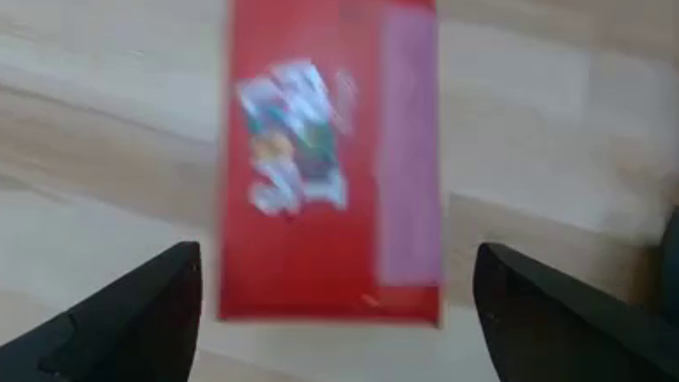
Input: Say whether the surface at (197,65) is located less than 84 millimetres from the camera that shot this.
Options: Yes | No
Output: No
Input: At what distance from the camera does the surface at (6,230) appear?
Options: 193 millimetres | 117 millimetres
Output: 193 millimetres
Input: camera to the surface at (457,320) distance pls
Options: 370 millimetres | 201 millimetres | 680 millimetres
Output: 201 millimetres
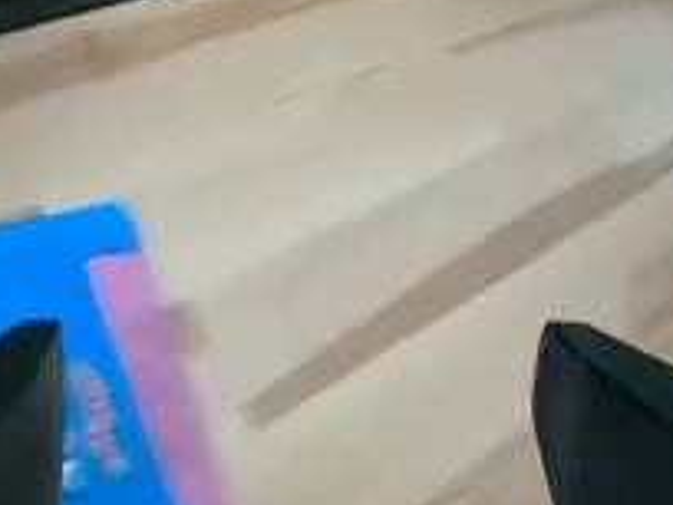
Input: Say whether the surface at (143,1) is located less than 600 millimetres from the camera that shot this.
Options: No | Yes
Output: Yes
Input: At what distance from the camera does the surface at (331,338) appear?
Options: 52 millimetres | 185 millimetres | 98 millimetres | 349 millimetres
Output: 349 millimetres
Input: camera to the surface at (588,440) distance pls
Options: 51 millimetres | 96 millimetres
Output: 96 millimetres
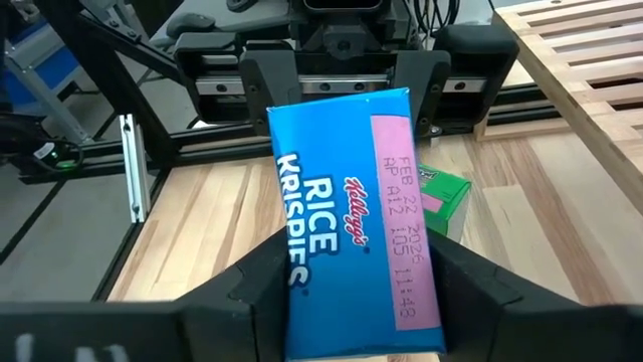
Input: Say whether the surface at (92,103) is located less than 1400 millimetres from the camera that shot this.
Options: Yes | No
Output: No
Input: At what distance from the camera does the surface at (376,109) appear?
Options: 180 millimetres | 41 millimetres | 378 millimetres | 85 millimetres
Output: 85 millimetres
Input: camera to the surface at (556,252) distance pls
Options: 335 millimetres | 176 millimetres
Output: 335 millimetres
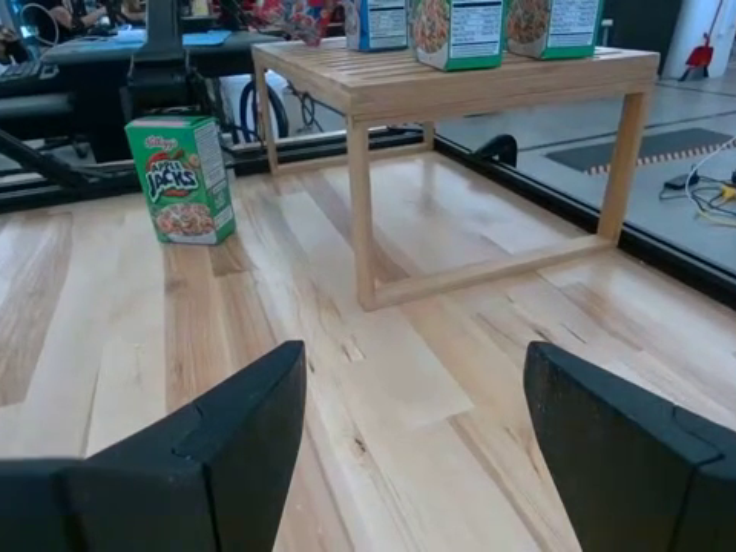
Input: Say whether the surface at (588,408) is located less than 30 millimetres from the camera that shot this.
Options: No | Yes
Output: No
Input: At what distance from the camera does the surface at (450,174) appear?
Options: 328 millimetres | 679 millimetres
Output: 679 millimetres
Input: camera to the surface at (261,514) distance pls
Options: 116 millimetres | 35 millimetres | 52 millimetres | 77 millimetres
Output: 77 millimetres
